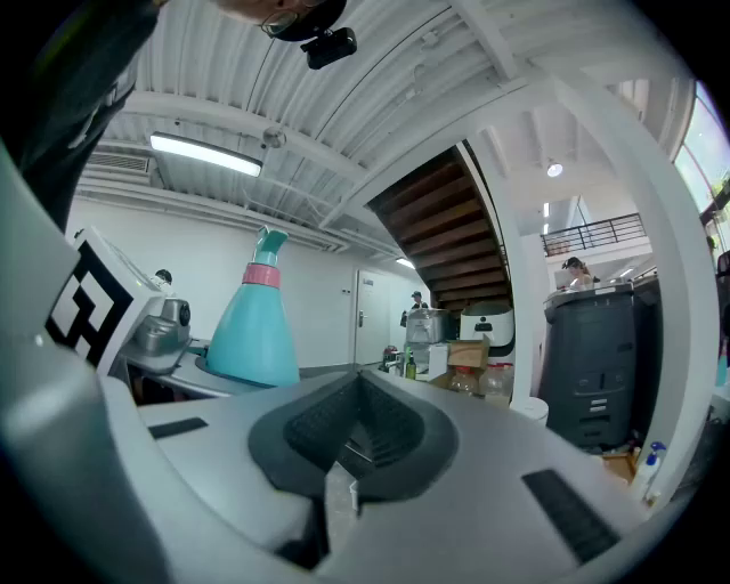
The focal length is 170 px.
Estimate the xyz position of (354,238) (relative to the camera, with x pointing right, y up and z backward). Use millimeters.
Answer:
(-184, 834, -2827)

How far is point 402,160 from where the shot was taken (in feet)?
4.54

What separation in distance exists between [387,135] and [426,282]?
84.56 inches

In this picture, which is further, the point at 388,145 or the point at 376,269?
the point at 376,269

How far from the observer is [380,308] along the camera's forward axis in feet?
12.60

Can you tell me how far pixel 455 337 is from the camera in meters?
2.11

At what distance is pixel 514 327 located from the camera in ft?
4.42

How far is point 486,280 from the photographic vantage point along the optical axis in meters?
2.19

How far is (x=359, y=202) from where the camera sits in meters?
2.00

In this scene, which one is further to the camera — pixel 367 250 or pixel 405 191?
pixel 367 250

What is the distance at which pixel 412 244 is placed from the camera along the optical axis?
248.0 centimetres

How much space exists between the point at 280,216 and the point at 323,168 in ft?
4.21

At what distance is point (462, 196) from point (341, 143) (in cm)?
139.7

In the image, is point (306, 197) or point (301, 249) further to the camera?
point (301, 249)

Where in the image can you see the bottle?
[253, 325]

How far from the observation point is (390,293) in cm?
411.3

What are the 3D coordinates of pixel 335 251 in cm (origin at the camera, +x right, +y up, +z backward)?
(-55.1, 69.9, -318.2)

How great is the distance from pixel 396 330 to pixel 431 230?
2.60 meters
